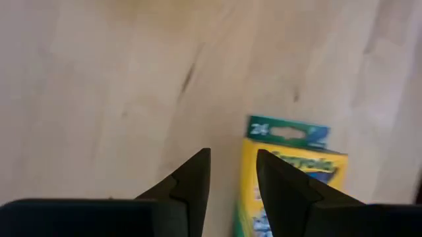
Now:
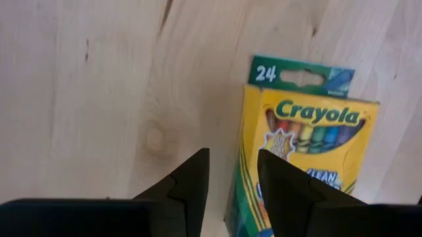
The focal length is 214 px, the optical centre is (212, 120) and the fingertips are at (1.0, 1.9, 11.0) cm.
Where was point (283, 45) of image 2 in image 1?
[272, 108]
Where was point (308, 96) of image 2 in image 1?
[292, 147]
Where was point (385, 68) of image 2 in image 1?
[353, 127]
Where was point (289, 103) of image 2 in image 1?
[277, 153]
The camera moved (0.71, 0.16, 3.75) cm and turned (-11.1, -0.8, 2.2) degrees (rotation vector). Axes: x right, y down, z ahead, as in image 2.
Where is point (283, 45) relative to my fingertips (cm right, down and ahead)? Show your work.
Match in image 1: (272, 108)
Lens distortion: small
Corrected for the turn = (272, 108) rotated by (11.1, 0.8, -2.2) degrees = (276, 63)
Parallax in y = 63 - 45 = 18 px
Pixels from centre = 63 - 120 = -57 px
Depth = (focal length * move down - pixels from centre * move ahead) / parallax = (214 * 0.16 - (-57) * 3.75) / 18 = (34.24 - (-213.75)) / 18 = 247.99 / 18 = 13.8 cm
Right of the camera = (x - centre x) * depth / focal length = (283 - 212) * 13.8 / 214 = 4.6 cm
Down from the camera = (y - centre y) * depth / focal length = (45 - 120) * 13.8 / 214 = -4.8 cm
From the fingertips = (right, down, depth) - fingertips = (4.6, -4.8, 13.8) - (1.0, 1.9, 11.0) = (3.6, -6.7, 2.8) cm
Is that point where the fingertips would close? no
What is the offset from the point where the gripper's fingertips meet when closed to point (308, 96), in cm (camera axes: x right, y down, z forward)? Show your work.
Match in image 1: (292, 147)
Lens distortion: small
Corrected for the turn = (292, 147) rotated by (11.1, 0.8, -2.2) degrees = (295, 102)
Parallax in x = 295 - 308 = -13 px
Pixels from centre = 295 - 212 = 83 px
Depth = (focal length * move right - pixels from centre * move ahead) / parallax = (214 * 0.71 - 83 * 3.75) / (-13) = (151.94 - 311.25) / (-13) = -159.31 / (-13) = 12.3 cm
Right of the camera = (x - centre x) * depth / focal length = (308 - 212) * 12.3 / 214 = 5.5 cm
Down from the camera = (y - centre y) * depth / focal length = (96 - 120) * 12.3 / 214 = -1.4 cm
From the fingertips = (right, down, depth) - fingertips = (5.5, -1.4, 12.3) - (1.0, 1.9, 11.0) = (4.5, -3.3, 1.3) cm
Is that point where the fingertips would close? no
